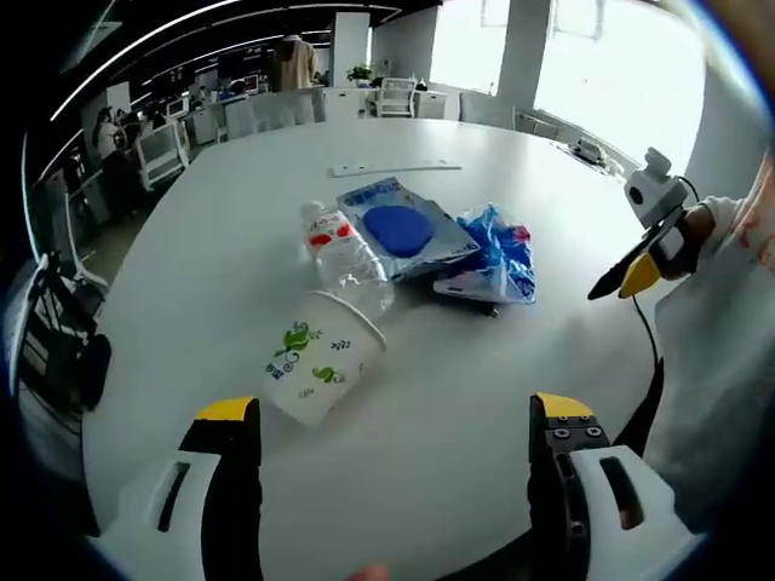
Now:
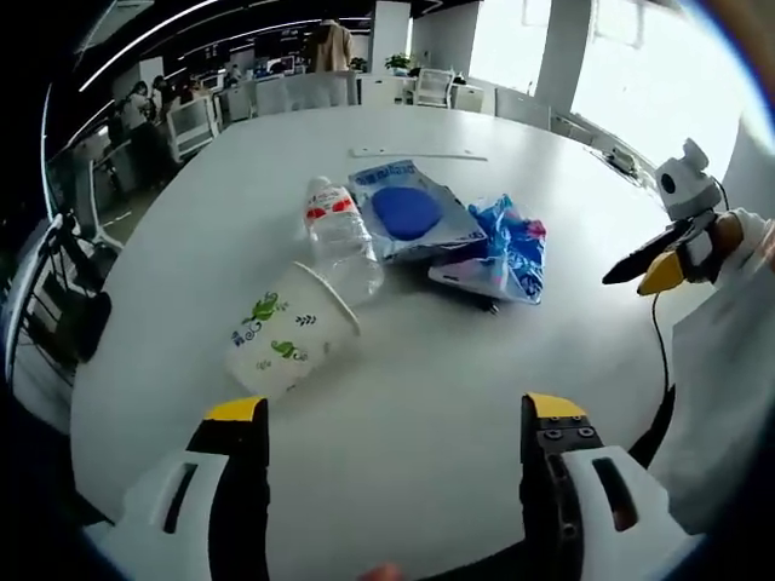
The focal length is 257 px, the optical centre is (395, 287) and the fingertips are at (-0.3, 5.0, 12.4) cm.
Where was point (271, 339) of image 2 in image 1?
[311, 367]
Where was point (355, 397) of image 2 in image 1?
[387, 409]
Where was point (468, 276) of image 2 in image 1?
[470, 286]
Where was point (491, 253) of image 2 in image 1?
[488, 263]
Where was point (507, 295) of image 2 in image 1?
[506, 298]
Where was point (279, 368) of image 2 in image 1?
[321, 393]
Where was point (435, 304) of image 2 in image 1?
[441, 314]
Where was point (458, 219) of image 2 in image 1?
[450, 233]
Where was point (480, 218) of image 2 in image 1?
[470, 230]
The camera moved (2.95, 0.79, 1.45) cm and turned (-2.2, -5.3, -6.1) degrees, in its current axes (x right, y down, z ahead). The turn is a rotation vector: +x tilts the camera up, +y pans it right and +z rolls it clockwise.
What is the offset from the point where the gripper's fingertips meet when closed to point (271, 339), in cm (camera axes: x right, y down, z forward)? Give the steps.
Match in image 1: (311, 367)
Lens distortion: too large to triangulate
Estimated depth ~ 13.4 cm
Right of the camera ~ -7.1 cm
Down from the camera ~ 3.0 cm
Offset = (right, down, depth) - fingertips = (-7.1, 3.0, 13.4) - (-0.3, 5.0, 12.4) = (-6.8, -2.0, 1.0) cm
Between the fingers? no
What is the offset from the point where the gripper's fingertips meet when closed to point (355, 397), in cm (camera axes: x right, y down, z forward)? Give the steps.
Match in image 1: (387, 409)
Lens distortion: small
Without the rotation = (387, 409) rotated by (2.2, 5.3, 6.1) degrees = (399, 397)
Parallax in x = 399 - 355 = 44 px
Pixels from centre = 399 - 395 = 4 px
Depth = (focal length * move right - pixels from centre * move ahead) / parallax = (257 * 2.95 - 4 * 1.45) / 44 = (758.15 - 5.8) / 44 = 752.35 / 44 = 17.1 cm
Right of the camera ~ -2.9 cm
Down from the camera ~ 7.9 cm
Offset = (right, down, depth) - fingertips = (-2.9, 7.9, 17.1) - (-0.3, 5.0, 12.4) = (-2.6, 2.9, 4.7) cm
Between the fingers? no
